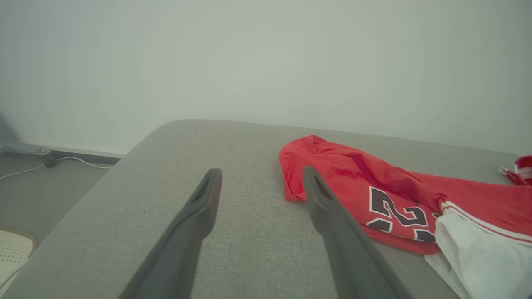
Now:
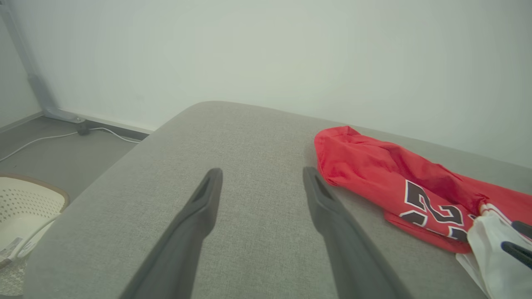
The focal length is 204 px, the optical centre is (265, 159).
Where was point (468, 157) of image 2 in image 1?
[432, 149]
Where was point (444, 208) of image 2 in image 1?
[408, 211]
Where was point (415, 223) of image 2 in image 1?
[382, 230]
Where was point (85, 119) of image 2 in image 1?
[51, 150]
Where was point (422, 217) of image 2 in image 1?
[387, 224]
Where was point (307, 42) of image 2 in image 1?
[269, 52]
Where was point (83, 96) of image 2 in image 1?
[45, 126]
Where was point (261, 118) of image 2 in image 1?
[229, 135]
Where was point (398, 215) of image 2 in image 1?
[365, 224]
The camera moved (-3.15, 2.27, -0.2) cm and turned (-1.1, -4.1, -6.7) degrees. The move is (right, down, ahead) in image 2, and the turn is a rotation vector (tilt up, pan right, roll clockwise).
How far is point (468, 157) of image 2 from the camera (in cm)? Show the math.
In image 1: (432, 149)
Lens distortion: too large to triangulate
Estimated depth ≈ 45.7 cm
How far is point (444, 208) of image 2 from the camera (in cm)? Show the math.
In image 1: (408, 211)
Lens distortion: too large to triangulate
Estimated depth ≈ 25.8 cm
